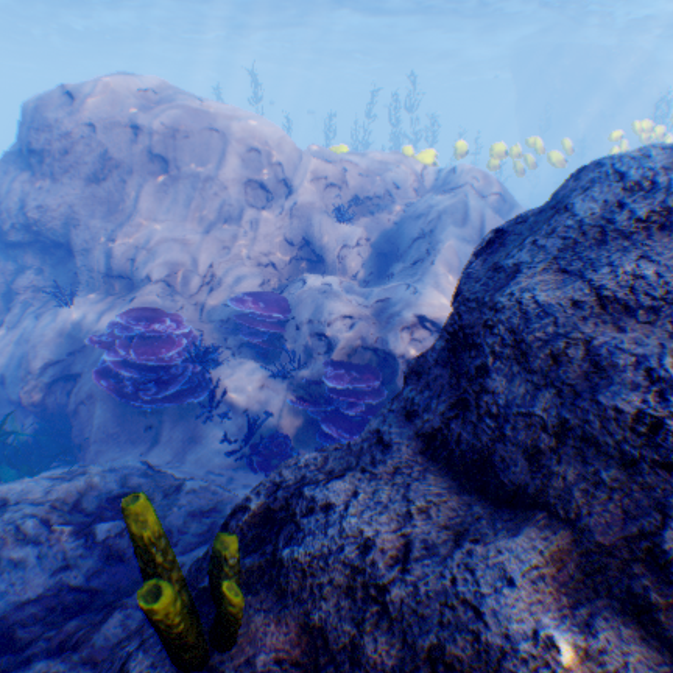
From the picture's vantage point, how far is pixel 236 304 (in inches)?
302

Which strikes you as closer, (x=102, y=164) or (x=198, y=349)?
(x=198, y=349)

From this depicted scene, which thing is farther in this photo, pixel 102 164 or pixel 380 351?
pixel 102 164

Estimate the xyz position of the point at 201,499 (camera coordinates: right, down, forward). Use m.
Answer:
(-1.13, 1.32, 4.24)

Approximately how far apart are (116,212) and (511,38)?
3828 cm

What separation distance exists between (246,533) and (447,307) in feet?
17.0

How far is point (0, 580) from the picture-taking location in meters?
3.48

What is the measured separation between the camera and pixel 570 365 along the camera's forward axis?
208cm

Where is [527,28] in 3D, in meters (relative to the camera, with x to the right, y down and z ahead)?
(13.24, -21.51, 33.33)

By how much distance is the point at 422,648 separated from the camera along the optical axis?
6.40 ft

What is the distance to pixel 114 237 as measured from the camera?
8.63 metres

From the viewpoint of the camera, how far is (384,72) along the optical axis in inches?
2188

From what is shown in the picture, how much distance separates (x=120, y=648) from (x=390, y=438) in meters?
1.48

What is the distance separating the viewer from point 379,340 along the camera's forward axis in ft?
22.6

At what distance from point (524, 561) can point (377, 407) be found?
4908 mm

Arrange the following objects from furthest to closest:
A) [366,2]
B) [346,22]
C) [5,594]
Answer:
[346,22]
[366,2]
[5,594]

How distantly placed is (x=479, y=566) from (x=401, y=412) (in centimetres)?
76

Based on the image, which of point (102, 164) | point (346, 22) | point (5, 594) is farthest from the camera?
point (346, 22)

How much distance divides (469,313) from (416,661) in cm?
142

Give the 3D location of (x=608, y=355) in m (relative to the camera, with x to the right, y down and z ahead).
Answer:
(1.04, 0.06, 2.01)

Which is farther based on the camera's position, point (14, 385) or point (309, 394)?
point (14, 385)

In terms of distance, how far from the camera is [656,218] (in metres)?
2.20

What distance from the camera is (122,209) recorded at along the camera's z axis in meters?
8.91
